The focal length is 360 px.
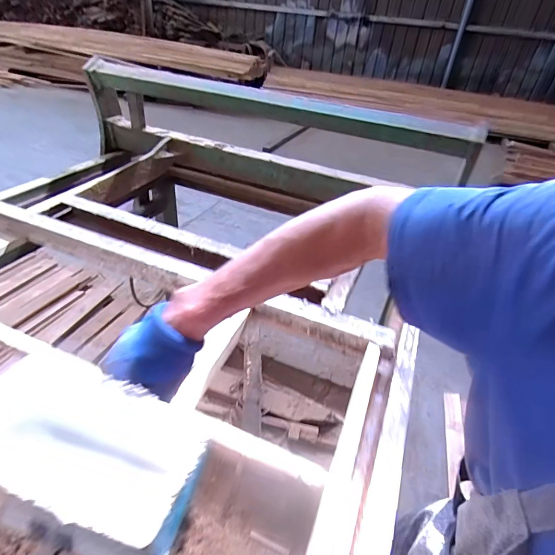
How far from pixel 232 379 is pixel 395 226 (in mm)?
1339

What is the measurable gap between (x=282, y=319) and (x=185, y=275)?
0.689 ft

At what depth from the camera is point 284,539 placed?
1.138m

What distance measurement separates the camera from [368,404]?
0.555 metres

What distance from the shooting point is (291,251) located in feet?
1.167

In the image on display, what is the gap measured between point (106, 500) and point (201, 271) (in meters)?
0.488

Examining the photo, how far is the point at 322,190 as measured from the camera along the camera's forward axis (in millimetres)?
1080

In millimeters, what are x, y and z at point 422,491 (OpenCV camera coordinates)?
(508, 751, 1257)

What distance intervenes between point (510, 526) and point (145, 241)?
745 mm

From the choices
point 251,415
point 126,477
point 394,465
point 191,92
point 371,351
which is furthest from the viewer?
point 251,415

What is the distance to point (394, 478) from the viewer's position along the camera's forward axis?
0.435m

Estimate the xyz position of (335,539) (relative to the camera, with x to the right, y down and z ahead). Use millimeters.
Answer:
(67, 301, 411)

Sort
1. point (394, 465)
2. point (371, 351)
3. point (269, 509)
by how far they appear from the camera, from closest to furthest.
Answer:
1. point (394, 465)
2. point (371, 351)
3. point (269, 509)

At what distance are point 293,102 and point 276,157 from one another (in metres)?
0.179

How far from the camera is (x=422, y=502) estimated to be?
1.227 m

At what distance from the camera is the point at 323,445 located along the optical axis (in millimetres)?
1389

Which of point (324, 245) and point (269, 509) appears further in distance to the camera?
point (269, 509)

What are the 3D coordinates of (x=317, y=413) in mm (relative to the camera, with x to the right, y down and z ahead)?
(162, 551, 1455)

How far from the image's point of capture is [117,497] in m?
0.271

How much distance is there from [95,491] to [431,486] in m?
1.358

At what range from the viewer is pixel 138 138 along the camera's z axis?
131.1 cm

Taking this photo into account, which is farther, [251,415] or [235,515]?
[251,415]

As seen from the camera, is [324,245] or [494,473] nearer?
[494,473]
